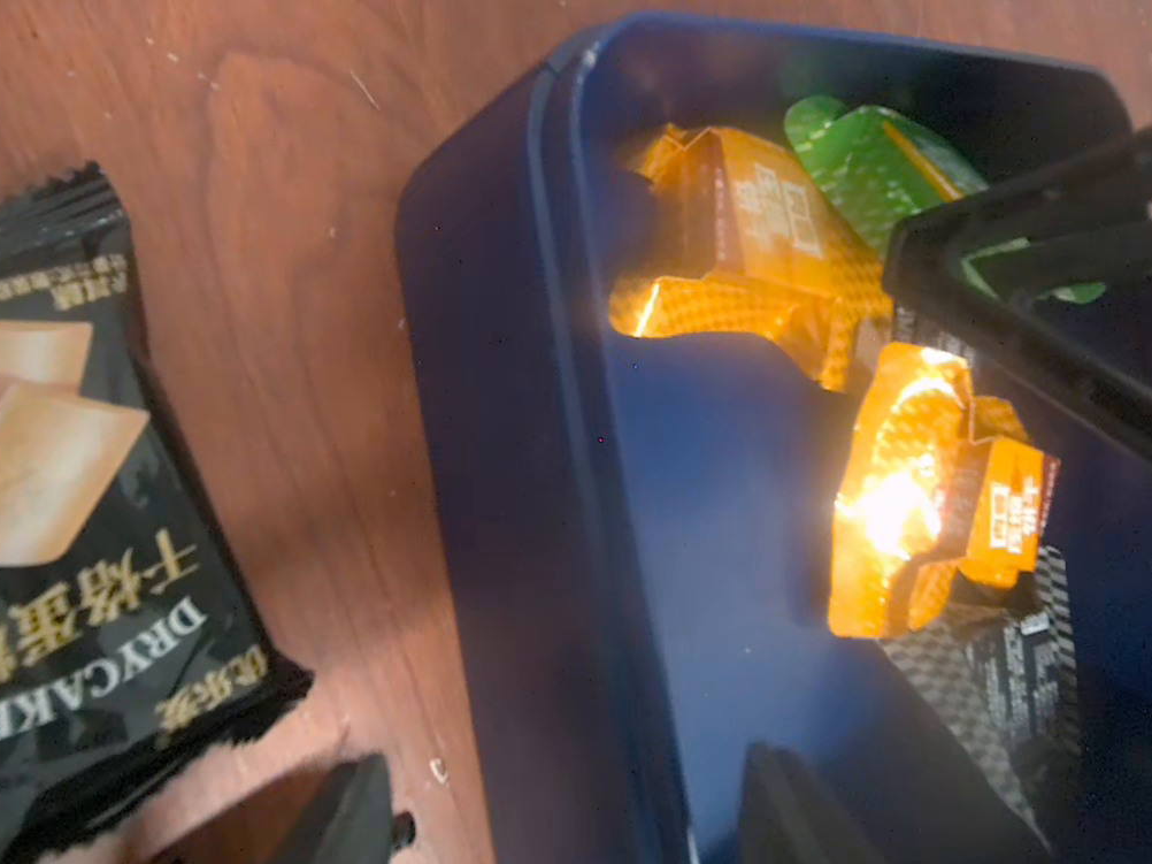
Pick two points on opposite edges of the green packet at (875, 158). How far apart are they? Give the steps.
Real size ≈ 3.0 cm
Opposite edges: (829, 200), (916, 122)
Apparent size = √((916 - 829)² + (200 - 122)²) = 117 px
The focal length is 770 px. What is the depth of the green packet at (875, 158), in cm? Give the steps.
Depth = focal length × real size / apparent size = 770 × 3.0 / 117 = 19.7 cm
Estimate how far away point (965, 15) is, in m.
0.287
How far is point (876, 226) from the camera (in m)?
0.185
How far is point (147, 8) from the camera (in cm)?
13.3
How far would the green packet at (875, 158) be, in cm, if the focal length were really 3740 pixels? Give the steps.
Depth = focal length × real size / apparent size = 3740 × 3.0 / 117 = 95.9 cm
